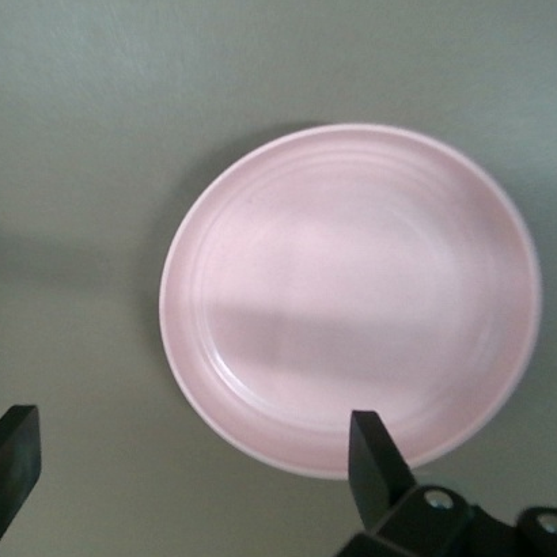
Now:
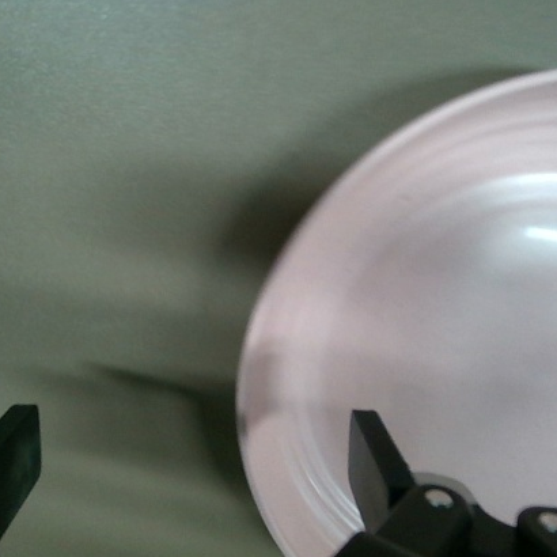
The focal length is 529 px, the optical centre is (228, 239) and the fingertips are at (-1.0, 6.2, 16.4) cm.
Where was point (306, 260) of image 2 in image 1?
[189, 248]
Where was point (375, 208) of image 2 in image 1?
[230, 210]
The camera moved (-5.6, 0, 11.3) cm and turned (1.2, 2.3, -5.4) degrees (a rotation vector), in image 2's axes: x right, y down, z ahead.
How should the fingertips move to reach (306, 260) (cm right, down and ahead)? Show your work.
Match in image 1: (189, 248)
Lens distortion: small
With the camera's turn undone = (189, 248) rotated by (-1.2, -2.3, 5.4) degrees = (166, 254)
Disparity in x = 166 − 306 = -140 px
Pixels from centre = 166 − 228 = -62 px
Depth = (focal length × move right − pixels from centre × move ahead) ÷ disparity = (529 × (-5.6) − (-62) × 11.3) ÷ (-140) = (-2962.4 − (-700.6)) ÷ (-140) = -2261.8 ÷ (-140) = 16.2 cm
Right of the camera = (x − centre x) × depth ÷ focal length = (306 − 228) × 16.2 ÷ 529 = 2.4 cm
Down from the camera = (y − centre y) × depth ÷ focal length = (260 − 239) × 16.2 ÷ 529 = 0.6 cm
From the fingertips = (right, down, depth) − fingertips = (2.4, 0.6, 16.2) − (-1.0, 6.2, 16.4) = (3.4, -5.6, -0.2) cm
Is that point where the fingertips would close? no
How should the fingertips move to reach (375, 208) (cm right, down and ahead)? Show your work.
Match in image 1: (230, 210)
Lens distortion: small
With the camera's turn undone = (230, 210) rotated by (-1.2, -2.3, 5.4) degrees = (211, 220)
Disparity in x = 211 − 375 = -164 px
Pixels from centre = 211 − 228 = -17 px
Depth = (focal length × move right − pixels from centre × move ahead) ÷ disparity = (529 × (-5.6) − (-17) × 11.3) ÷ (-164) = (-2962.4 − (-192.1)) ÷ (-164) = -2770.3 ÷ (-164) = 16.9 cm
Right of the camera = (x − centre x) × depth ÷ focal length = (375 − 228) × 16.9 ÷ 529 = 4.7 cm
Down from the camera = (y − centre y) × depth ÷ focal length = (208 − 239) × 16.9 ÷ 529 = -1.0 cm
From the fingertips = (right, down, depth) − fingertips = (4.7, -1.0, 16.9) − (-1.0, 6.2, 16.4) = (5.7, -7.2, 0.5) cm
Is that point where the fingertips would close? no
